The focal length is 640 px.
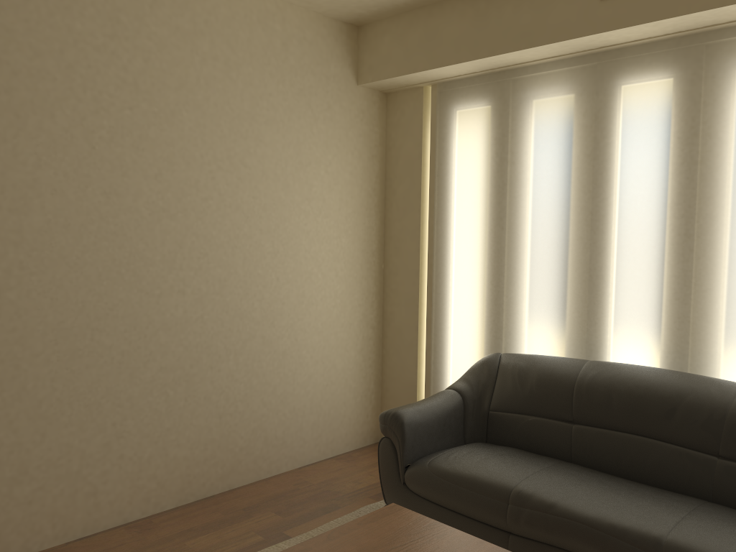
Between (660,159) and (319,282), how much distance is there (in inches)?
86.3

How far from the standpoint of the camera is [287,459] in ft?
13.8

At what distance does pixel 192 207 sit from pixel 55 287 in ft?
2.78

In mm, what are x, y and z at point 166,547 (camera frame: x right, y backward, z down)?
(-1001, -3165, 1347)

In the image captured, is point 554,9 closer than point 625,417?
No

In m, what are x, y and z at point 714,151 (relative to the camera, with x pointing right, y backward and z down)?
(1.70, -3.13, -0.61)

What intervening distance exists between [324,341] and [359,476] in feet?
3.00

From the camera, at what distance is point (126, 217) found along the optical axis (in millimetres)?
3321

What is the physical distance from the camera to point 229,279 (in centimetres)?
379

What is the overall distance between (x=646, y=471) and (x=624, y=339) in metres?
0.77

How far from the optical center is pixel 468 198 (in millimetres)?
4168

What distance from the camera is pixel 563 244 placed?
3.71m

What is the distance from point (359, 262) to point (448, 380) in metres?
1.04

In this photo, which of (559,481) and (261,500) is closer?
(559,481)

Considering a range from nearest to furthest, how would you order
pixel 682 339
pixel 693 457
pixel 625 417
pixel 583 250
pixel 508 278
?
pixel 693 457 → pixel 625 417 → pixel 682 339 → pixel 583 250 → pixel 508 278

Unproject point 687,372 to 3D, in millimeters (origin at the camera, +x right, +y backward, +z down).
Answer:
(1541, -3075, 466)

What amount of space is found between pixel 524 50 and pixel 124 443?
3050 mm

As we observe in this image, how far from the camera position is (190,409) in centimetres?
365

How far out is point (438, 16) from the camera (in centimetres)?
394

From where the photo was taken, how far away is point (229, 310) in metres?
3.81

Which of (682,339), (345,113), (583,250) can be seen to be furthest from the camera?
(345,113)

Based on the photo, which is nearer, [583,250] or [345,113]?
[583,250]

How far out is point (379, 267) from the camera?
4714mm
